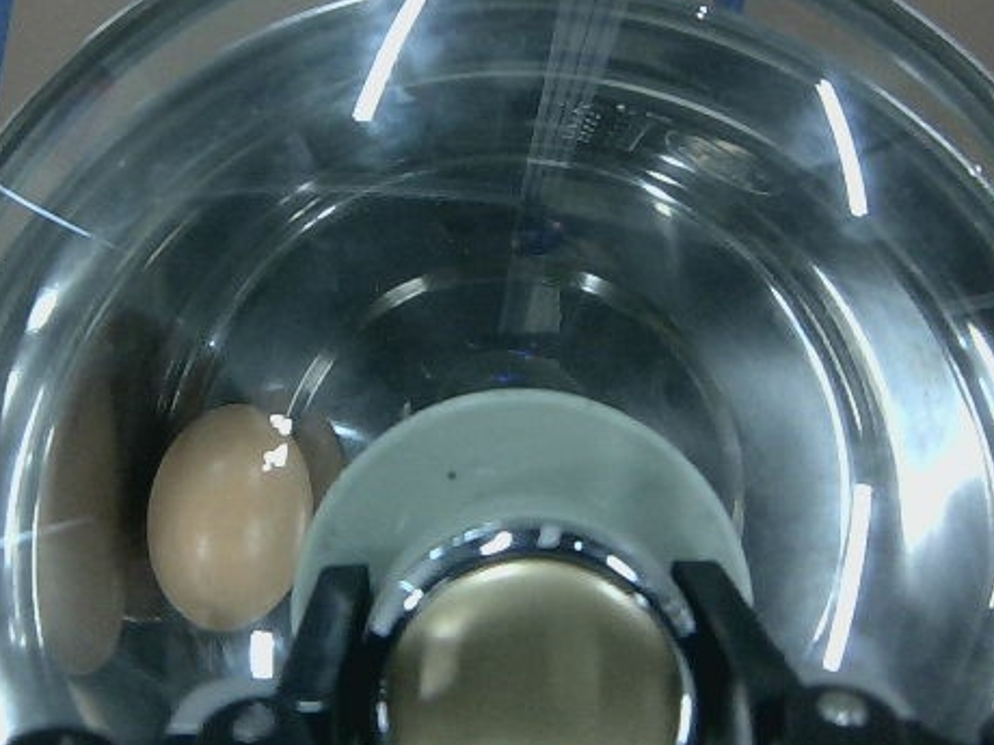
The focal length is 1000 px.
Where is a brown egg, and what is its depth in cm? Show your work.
Pixel: (230, 515)
Edges: (198, 622), (256, 409)
Size in pixels = sqrt((256 - 198)^2 + (622 - 409)^2) = 221 px
Real size: about 5.5 cm
Distance = focal length * real size / size in pixels = 1000 * 5.5 / 221 = 24.9 cm
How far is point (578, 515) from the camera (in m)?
0.15
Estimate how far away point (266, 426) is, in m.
0.27
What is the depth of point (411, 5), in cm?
21.0
